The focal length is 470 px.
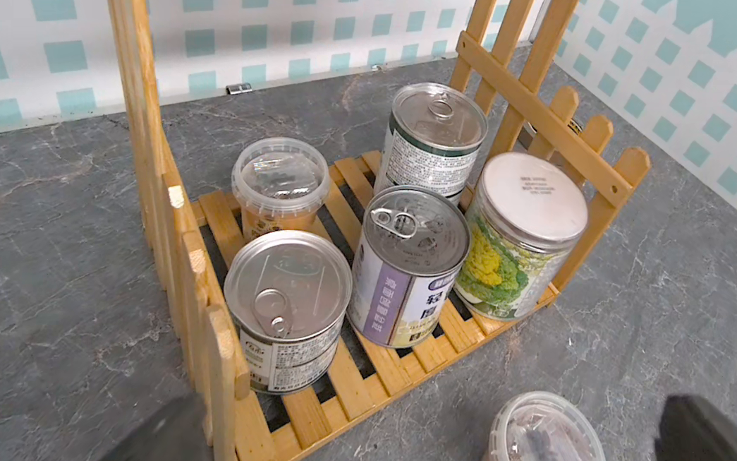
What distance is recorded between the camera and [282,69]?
606 mm

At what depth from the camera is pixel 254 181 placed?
35.1cm

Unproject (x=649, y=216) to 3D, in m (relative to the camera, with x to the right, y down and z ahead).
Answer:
(0.342, -0.015, 0.538)

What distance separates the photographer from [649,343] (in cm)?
42.4

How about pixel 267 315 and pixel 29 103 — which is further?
pixel 29 103

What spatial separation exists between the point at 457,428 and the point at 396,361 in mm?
62

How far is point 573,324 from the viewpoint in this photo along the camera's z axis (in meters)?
0.424

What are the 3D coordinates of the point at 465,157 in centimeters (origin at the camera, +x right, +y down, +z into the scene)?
(7.1, -5.1, 33.4)

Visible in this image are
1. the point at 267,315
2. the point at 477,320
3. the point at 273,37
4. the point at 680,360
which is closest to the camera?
the point at 267,315

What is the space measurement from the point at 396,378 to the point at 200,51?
0.397 meters

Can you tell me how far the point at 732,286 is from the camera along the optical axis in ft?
1.596

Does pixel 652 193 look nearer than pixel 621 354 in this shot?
No

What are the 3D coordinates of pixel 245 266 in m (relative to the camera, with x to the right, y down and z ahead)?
(-0.074, 0.019, 0.309)

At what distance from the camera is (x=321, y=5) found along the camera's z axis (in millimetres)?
568

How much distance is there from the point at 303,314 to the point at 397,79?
1.366 ft

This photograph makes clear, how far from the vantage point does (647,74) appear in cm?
70.0

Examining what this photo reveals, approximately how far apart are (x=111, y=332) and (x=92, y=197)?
0.406ft

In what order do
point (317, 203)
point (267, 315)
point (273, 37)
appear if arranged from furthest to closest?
point (273, 37), point (317, 203), point (267, 315)

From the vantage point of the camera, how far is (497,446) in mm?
284

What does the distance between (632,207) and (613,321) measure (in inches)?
7.05

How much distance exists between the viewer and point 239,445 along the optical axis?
1.001ft

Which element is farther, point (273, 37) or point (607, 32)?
point (607, 32)

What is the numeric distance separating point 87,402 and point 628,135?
679mm
